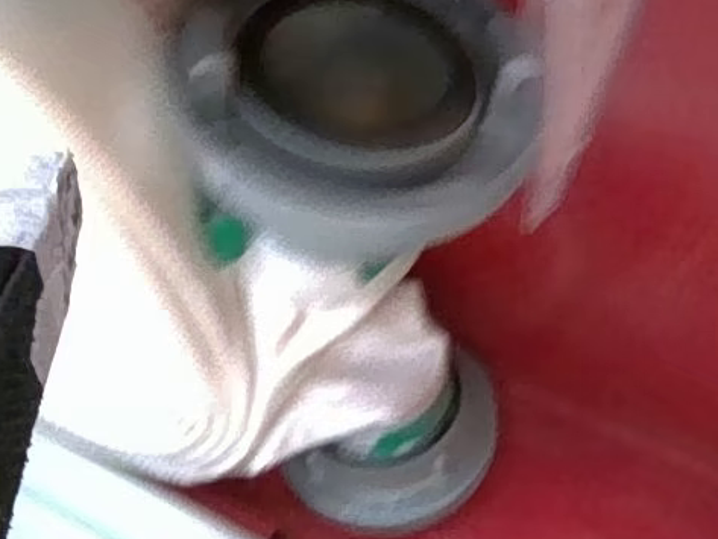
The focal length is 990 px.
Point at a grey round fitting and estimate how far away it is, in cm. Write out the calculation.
Location: (380, 495)
Edges: (324, 517), (496, 405)
Apparent size = sqrt((496 - 324)**2 + (517 - 405)**2) = 205 px
Actual size ~ 9.8 cm
Depth = focal length * actual size / apparent size = 990 * 9.8 / 205 = 47.3 cm
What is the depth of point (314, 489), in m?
0.460
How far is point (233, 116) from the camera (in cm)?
26.9
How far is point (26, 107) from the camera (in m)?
0.255
